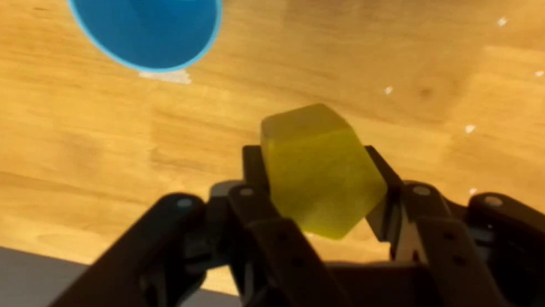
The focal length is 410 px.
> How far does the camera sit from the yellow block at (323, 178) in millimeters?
approximately 136 mm
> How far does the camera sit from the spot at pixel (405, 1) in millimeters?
approximately 268 mm
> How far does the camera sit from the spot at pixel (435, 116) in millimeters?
approximately 323 mm
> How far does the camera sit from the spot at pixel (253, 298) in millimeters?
approximately 87 mm
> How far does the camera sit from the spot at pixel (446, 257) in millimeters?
approximately 92 mm
